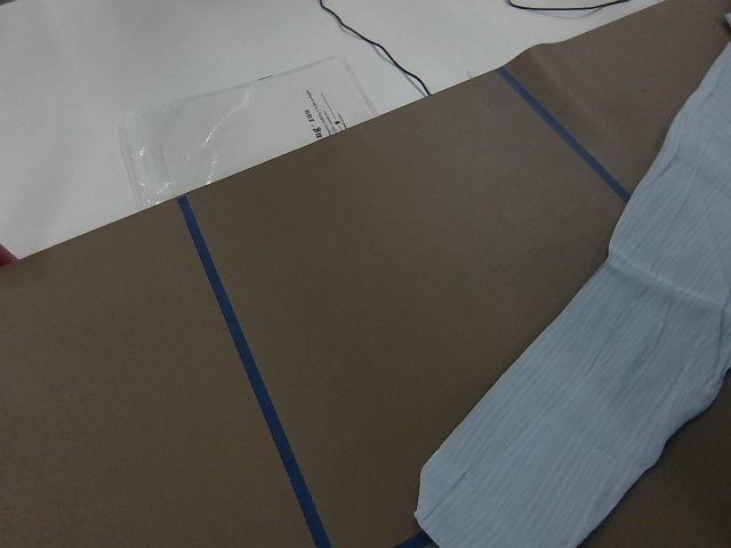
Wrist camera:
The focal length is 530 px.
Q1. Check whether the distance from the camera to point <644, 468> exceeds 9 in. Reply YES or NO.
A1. YES

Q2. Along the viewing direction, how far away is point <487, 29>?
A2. 33.3 in

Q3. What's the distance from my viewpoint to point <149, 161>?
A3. 28.8 in

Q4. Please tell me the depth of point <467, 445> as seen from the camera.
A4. 16.5 in

